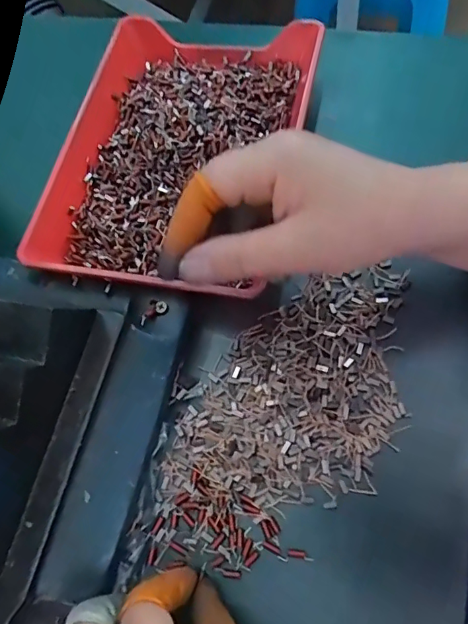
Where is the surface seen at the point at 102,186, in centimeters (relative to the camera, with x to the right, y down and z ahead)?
(-10.1, -9.6, 37.9)

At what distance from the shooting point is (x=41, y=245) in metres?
0.345

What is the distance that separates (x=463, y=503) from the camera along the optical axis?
269 millimetres

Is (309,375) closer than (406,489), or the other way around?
(406,489)

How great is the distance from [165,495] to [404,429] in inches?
5.64

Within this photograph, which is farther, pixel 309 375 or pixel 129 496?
pixel 309 375

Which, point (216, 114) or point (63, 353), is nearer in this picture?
point (63, 353)

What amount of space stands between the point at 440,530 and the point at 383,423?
0.062 m

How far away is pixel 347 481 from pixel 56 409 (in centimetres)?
16.9

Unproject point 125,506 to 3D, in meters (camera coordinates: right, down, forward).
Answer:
(-0.060, 0.107, 0.271)

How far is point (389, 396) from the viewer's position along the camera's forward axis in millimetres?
293

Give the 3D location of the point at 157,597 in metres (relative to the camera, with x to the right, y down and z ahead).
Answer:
(-0.035, 0.131, 0.225)

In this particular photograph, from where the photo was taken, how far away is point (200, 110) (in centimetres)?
37.4

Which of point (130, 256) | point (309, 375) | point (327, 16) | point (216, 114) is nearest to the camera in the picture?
point (309, 375)

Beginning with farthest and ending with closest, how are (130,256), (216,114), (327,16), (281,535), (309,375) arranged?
(327,16), (216,114), (130,256), (309,375), (281,535)

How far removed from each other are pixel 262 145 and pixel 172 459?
0.605 feet

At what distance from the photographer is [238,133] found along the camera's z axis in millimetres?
370

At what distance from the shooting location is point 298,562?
26.4 cm

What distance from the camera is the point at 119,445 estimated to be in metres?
0.281

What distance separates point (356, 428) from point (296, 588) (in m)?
0.091

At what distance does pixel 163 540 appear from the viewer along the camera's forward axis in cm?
27.6

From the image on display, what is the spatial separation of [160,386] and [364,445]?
0.124m

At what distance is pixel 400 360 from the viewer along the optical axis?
300 millimetres
